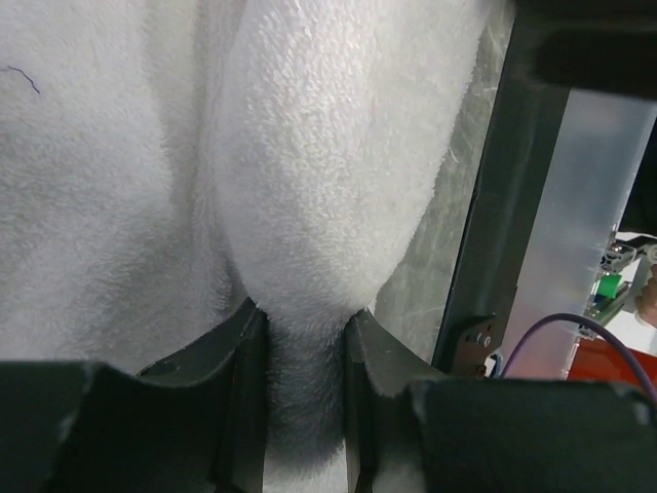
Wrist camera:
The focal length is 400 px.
Of point (457, 252) and point (126, 276), the one farther from the camera is point (457, 252).
Straight-line distance, point (457, 252) to point (23, 20): 26.1 centimeters.
The direct distance between point (128, 287) and point (157, 225) works out to 2.1 centimeters.
The distance from the camera to point (523, 220) is 34.4 centimeters.
When point (128, 287) and point (23, 20) are compared by camera distance, the farther is point (128, 287).
Along the camera's viewing axis, point (157, 225) is 12.4 centimeters out.
Point (104, 155) lies at roughly 11.3 centimeters from the camera.
